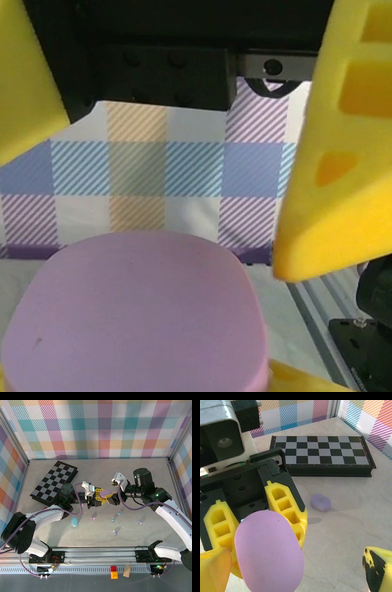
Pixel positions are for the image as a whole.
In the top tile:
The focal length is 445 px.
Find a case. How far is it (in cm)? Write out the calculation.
Location: (137, 350)
Edges: (1, 358), (267, 358)
Span in pixels = 267 - 1 = 266 px
Physical span ≈ 3.8 cm
Distance = focal length × physical span / span in pixels = 445 × 3.8 / 266 = 6.4 cm
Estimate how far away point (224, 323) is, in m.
0.07
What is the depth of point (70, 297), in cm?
7.5
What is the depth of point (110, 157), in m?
0.68
